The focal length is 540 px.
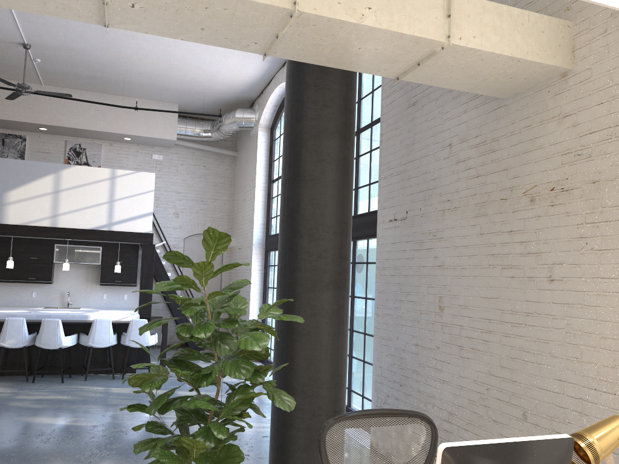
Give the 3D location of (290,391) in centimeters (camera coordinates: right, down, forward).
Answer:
(-13, 102, 359)

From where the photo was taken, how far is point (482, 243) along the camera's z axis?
154 inches

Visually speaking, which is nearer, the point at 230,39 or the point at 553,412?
the point at 230,39

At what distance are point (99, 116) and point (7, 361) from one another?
5393mm

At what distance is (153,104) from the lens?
38.3 ft

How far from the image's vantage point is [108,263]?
1129 centimetres

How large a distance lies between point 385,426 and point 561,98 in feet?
7.40

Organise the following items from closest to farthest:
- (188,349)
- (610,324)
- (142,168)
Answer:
(188,349), (610,324), (142,168)

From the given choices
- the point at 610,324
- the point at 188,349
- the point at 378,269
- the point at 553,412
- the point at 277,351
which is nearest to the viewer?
the point at 188,349

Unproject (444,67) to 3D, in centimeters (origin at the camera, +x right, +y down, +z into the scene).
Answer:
(82, -105, 326)

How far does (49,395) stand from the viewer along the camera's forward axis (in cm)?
714

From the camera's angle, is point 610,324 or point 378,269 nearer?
point 610,324

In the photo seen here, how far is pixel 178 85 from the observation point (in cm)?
1067

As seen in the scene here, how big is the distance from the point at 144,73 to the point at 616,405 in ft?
31.4

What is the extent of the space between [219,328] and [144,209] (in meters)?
4.12

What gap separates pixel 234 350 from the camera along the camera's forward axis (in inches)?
59.0

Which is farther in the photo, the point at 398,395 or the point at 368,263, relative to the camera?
the point at 368,263

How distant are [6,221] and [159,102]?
426 cm

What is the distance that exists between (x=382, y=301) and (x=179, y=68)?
6.60 meters

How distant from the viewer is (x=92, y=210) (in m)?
9.38

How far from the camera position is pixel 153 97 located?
11474mm

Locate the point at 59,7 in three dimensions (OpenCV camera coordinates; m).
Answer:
(-1.26, -1.17, 2.70)

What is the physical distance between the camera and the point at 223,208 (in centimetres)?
1290
